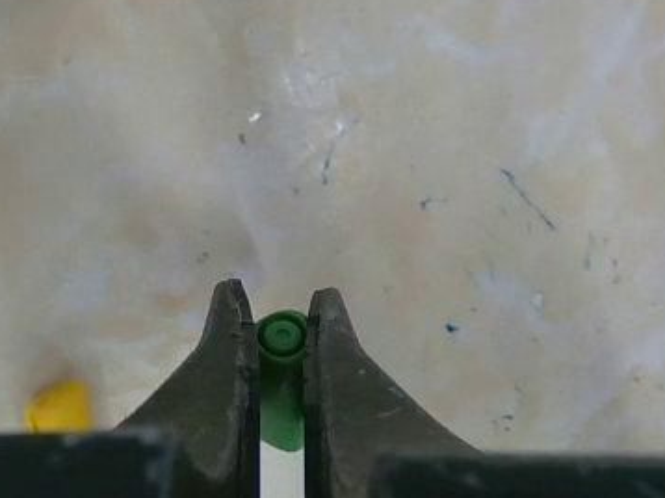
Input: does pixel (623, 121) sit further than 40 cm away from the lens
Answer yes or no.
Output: no
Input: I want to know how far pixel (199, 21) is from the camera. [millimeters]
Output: About 154 mm.
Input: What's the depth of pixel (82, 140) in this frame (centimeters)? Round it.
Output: 15 cm from the camera.
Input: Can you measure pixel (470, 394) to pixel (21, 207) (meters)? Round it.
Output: I get 0.13 m.
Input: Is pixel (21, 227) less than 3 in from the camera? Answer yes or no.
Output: no
